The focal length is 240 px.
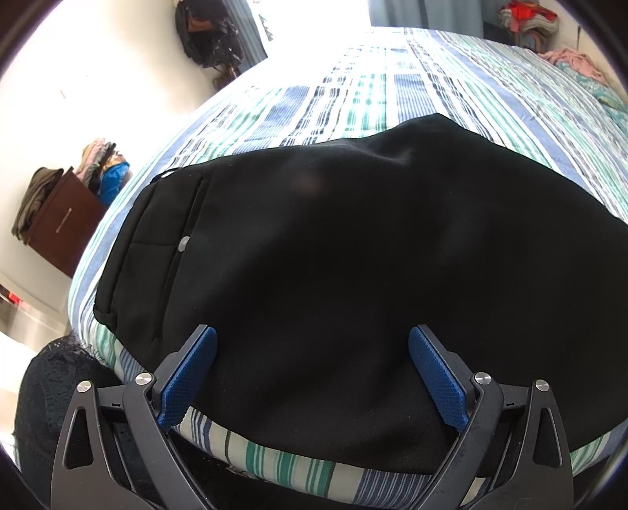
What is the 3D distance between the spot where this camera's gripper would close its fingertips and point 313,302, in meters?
0.021

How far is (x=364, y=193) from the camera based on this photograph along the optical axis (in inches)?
5.33

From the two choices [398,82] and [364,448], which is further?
[398,82]

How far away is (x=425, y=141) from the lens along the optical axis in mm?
153

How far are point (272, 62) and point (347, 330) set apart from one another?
2.981 ft

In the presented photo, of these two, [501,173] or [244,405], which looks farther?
[501,173]

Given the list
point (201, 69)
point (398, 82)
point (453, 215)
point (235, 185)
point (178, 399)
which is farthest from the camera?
point (201, 69)

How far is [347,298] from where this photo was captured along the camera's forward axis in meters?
0.115

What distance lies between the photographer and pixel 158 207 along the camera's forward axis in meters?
0.165

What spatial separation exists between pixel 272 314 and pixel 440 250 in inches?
3.71

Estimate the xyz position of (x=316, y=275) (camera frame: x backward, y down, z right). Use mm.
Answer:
(-121, 7, 2)

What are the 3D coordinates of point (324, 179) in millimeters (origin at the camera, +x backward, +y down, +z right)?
(-140, -50, 7)

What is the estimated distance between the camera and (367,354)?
10.2cm

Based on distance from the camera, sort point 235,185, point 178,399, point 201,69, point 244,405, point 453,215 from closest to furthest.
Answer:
point 178,399
point 244,405
point 453,215
point 235,185
point 201,69

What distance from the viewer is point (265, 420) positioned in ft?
0.306

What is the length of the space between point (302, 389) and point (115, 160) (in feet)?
4.779

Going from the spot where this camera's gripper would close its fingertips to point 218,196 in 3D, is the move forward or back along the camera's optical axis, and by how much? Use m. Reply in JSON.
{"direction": "forward", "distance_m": 0.024}

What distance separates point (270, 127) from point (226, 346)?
1.017ft

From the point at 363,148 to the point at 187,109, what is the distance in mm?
2225

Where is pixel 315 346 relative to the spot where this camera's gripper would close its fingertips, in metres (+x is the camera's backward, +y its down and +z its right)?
(0.025, 0.004, 0.002)

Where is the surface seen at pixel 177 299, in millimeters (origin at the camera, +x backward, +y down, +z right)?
(-128, 23, -80)

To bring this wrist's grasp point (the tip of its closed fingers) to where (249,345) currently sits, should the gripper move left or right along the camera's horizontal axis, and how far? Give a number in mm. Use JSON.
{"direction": "left", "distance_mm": 30}

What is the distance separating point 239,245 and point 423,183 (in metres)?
0.120

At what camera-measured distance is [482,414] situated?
0.048 meters

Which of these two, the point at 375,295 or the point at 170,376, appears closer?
the point at 170,376

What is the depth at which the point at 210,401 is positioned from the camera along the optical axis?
0.100 meters

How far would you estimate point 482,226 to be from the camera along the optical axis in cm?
11.8
